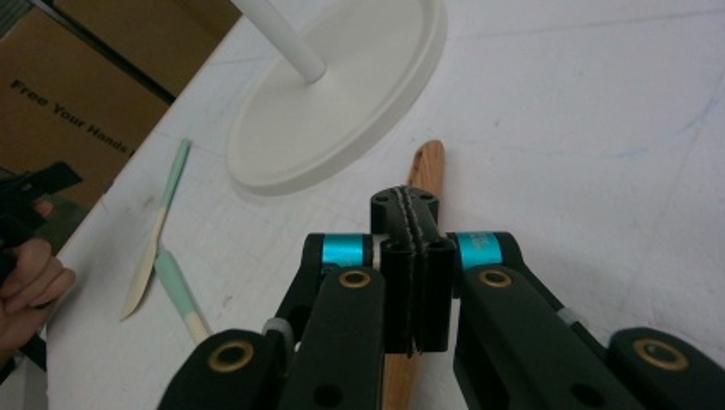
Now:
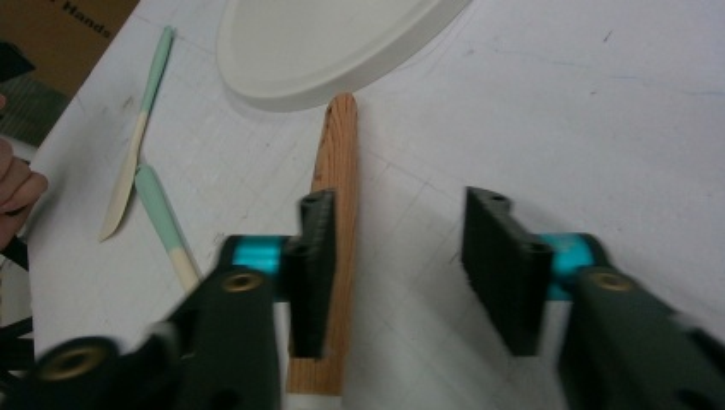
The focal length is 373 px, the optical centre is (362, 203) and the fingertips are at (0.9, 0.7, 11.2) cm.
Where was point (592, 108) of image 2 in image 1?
[491, 169]
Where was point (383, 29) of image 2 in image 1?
[352, 128]
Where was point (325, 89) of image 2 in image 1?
[312, 174]
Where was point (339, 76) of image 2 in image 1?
[321, 163]
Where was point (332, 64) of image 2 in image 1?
[316, 155]
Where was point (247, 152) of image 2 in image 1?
[250, 230]
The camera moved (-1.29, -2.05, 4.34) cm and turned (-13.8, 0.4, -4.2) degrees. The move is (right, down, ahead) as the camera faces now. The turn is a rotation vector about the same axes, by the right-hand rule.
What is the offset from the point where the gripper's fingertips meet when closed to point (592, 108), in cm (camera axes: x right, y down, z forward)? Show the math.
Match in image 1: (491, 169)
Lens distortion: small
Corrected for the turn = (491, 169) rotated by (13.8, -0.4, 4.2) degrees = (500, 85)
Shift in x = 500 - 592 = -92 px
Pixels from centre = 500 - 362 = 138 px
Depth = (focal length * move right - pixels from centre * move ahead) / shift = (373 * (-1.29) - 138 * 4.34) / (-92) = (-481.17 - 598.92) / (-92) = -1080.09 / (-92) = 11.7 cm
Right of the camera = (x - centre x) * depth / focal length = (592 - 362) * 11.7 / 373 = 7.2 cm
Down from the camera = (y - centre y) * depth / focal length = (108 - 203) * 11.7 / 373 = -3.0 cm
From the fingertips = (right, down, depth) - fingertips = (7.2, -3.0, 11.7) - (0.9, 0.7, 11.2) = (6.3, -3.7, 0.5) cm
Between the fingers? no
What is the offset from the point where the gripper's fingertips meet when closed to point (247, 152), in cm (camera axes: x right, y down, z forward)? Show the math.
Match in image 1: (250, 230)
Lens distortion: small
Corrected for the turn = (250, 230) rotated by (13.8, -0.4, 4.2) degrees = (247, 131)
Shift in y = 131 - 152 = -21 px
Pixels from centre = 131 - 203 = -72 px
Depth = (focal length * move down - pixels from centre * move ahead) / shift = (373 * (-2.05) - (-72) * 4.34) / (-21) = (-764.65 - (-312.48)) / (-21) = -452.17 / (-21) = 21.5 cm
Right of the camera = (x - centre x) * depth / focal length = (247 - 362) * 21.5 / 373 = -6.6 cm
Down from the camera = (y - centre y) * depth / focal length = (152 - 203) * 21.5 / 373 = -2.9 cm
From the fingertips = (right, down, depth) - fingertips = (-6.6, -2.9, 21.5) - (0.9, 0.7, 11.2) = (-7.5, -3.6, 10.3) cm
Between the fingers? no
